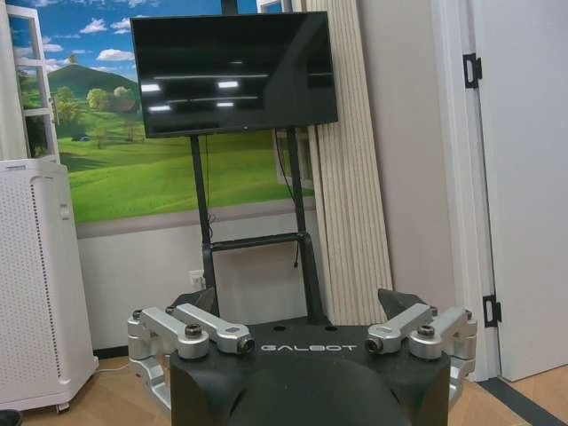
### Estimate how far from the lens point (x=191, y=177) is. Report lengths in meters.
1.931 meters

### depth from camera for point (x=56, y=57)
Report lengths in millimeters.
1819 millimeters

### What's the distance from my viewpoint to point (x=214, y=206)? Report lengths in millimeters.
1957 millimeters

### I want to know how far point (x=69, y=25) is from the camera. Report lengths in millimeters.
1819 millimeters

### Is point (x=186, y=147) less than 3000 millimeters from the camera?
yep

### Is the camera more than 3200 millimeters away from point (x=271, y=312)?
nope

